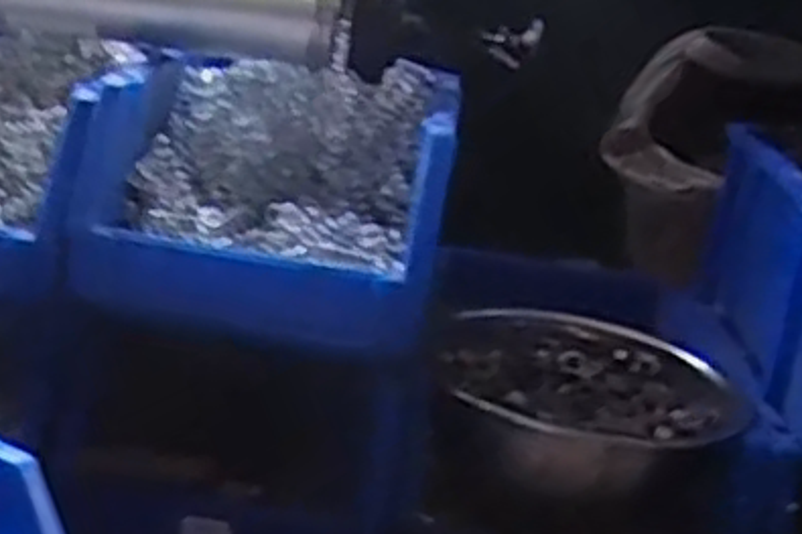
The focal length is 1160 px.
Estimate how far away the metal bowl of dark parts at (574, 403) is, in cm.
73.7
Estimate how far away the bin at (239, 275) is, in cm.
71.0
